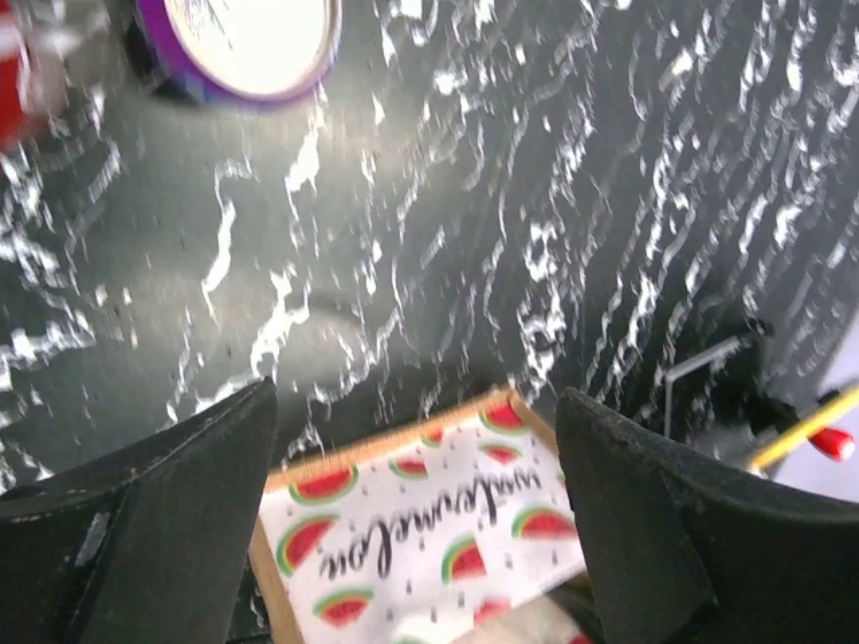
Measure the sideways offset of the purple can @ (251,52) from the jaws. I need it in mm. No need to be exact.
=> Left 53 millimetres
How far forward along the approach axis does the purple can @ (251,52) sit relative to the gripper's fingertips? I need it in mm. No need to be exact.
=> Approximately 93 millimetres
